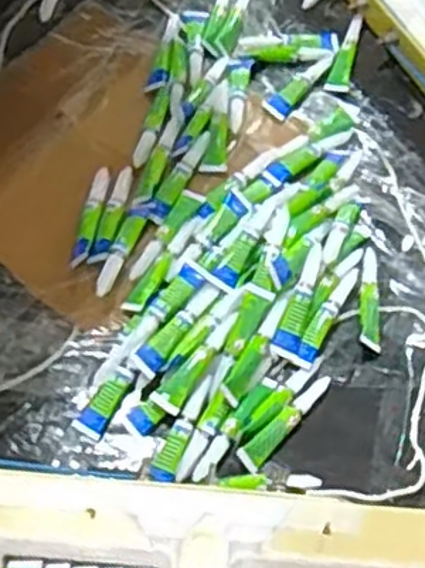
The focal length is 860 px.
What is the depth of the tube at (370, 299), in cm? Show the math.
Edge pixels: (367, 246), (370, 351)
True size ≈ 7.4 cm
Size in the image = √((370 − 367)² + (351 − 246)²) = 105 px
Depth = focal length × true size ÷ size in the image = 860 × 7.4 ÷ 105 = 60.6 cm
